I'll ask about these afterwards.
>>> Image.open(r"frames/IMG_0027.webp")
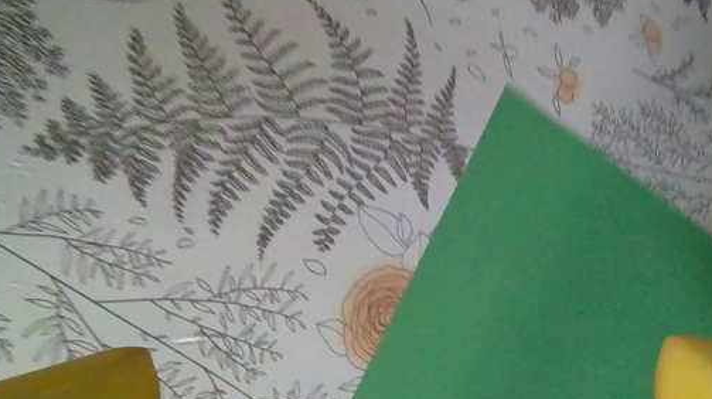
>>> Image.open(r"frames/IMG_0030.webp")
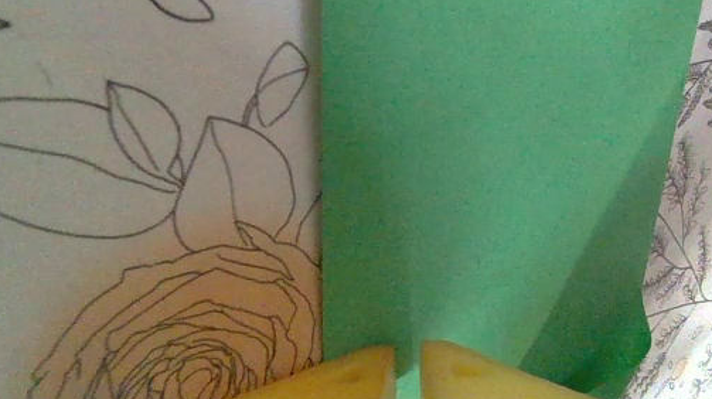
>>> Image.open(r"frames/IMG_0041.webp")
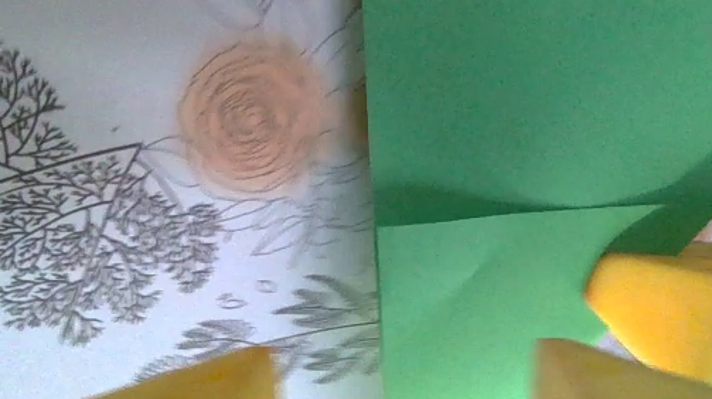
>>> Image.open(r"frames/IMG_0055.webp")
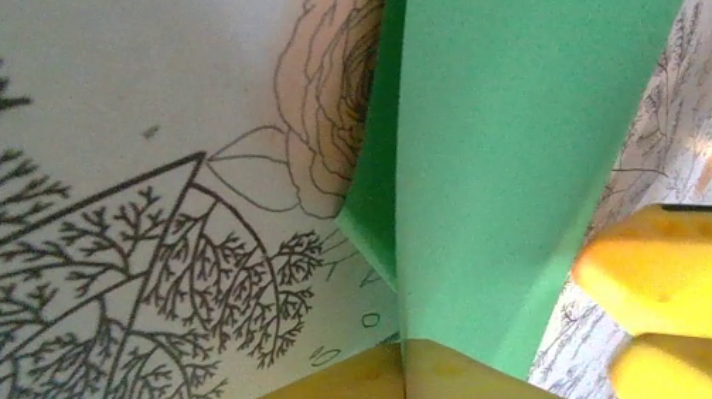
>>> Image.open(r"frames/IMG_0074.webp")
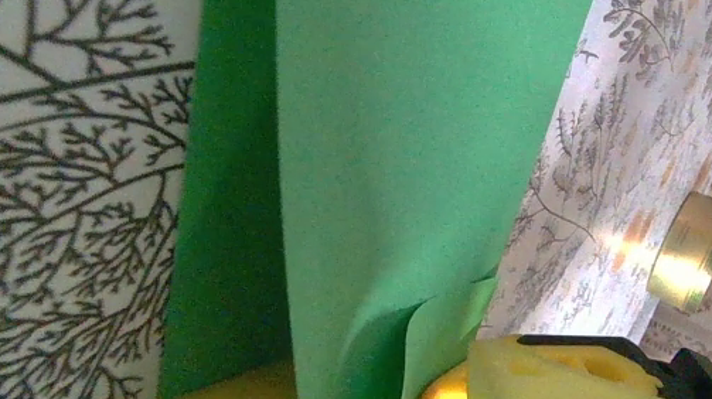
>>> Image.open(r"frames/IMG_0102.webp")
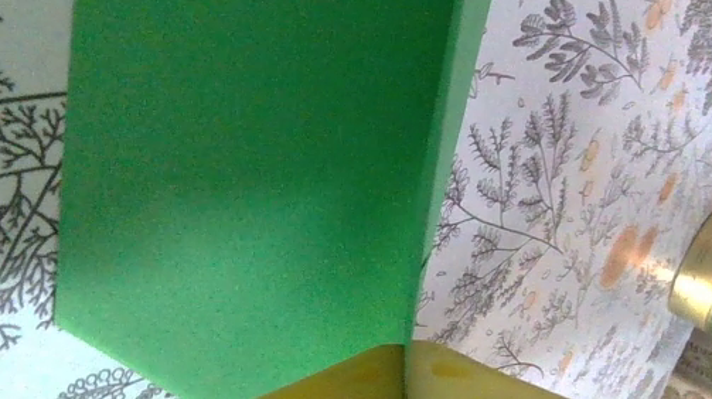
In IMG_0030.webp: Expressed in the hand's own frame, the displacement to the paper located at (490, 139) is one centimetre right, four centimetres up and one centimetre forward.
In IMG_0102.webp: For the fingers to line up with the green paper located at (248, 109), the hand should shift three centimetres left.
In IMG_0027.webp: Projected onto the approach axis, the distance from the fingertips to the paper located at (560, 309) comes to twelve centimetres.
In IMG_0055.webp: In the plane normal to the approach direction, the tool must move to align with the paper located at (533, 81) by two centimetres right and four centimetres up.
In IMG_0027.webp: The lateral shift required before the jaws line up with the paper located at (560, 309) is seven centimetres right.
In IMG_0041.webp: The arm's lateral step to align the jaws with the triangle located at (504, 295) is three centimetres right.
